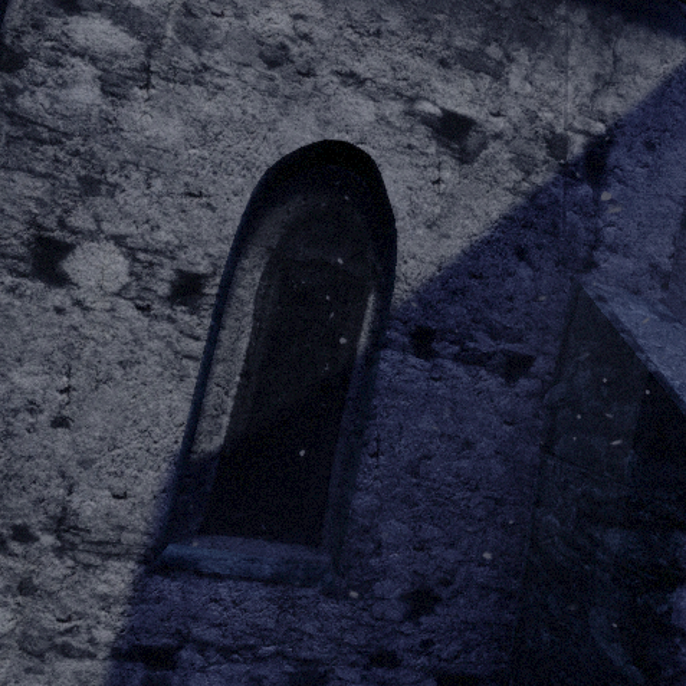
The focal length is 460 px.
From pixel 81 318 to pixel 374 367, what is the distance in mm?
1713

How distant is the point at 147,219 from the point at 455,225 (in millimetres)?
1853

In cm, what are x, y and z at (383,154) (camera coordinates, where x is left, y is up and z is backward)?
(-26, 116, -301)

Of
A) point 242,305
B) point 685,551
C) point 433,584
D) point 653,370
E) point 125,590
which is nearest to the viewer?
point 685,551

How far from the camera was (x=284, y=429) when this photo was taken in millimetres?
3101

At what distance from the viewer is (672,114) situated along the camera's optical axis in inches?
129

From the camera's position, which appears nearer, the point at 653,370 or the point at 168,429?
the point at 653,370

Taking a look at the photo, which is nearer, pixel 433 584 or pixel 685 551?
pixel 685 551

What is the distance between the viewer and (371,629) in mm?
2675

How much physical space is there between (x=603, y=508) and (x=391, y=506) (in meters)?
1.19

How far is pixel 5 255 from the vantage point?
2711mm

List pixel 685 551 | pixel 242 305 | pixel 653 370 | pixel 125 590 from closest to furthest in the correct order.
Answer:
pixel 685 551 → pixel 653 370 → pixel 125 590 → pixel 242 305

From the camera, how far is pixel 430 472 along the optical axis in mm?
2821

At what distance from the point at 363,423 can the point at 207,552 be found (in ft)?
4.24

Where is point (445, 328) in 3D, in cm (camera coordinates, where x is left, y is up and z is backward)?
(-66, 8, -294)

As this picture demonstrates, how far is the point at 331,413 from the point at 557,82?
2.72m

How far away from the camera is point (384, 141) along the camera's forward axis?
302cm

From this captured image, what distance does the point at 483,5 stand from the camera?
3.20m

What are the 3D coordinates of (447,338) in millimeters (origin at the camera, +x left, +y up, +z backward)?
(-681, 17, -2929)

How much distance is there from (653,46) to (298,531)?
165 inches

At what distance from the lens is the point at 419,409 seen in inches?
113

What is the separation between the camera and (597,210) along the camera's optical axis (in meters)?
3.14

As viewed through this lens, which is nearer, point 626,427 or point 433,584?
point 626,427
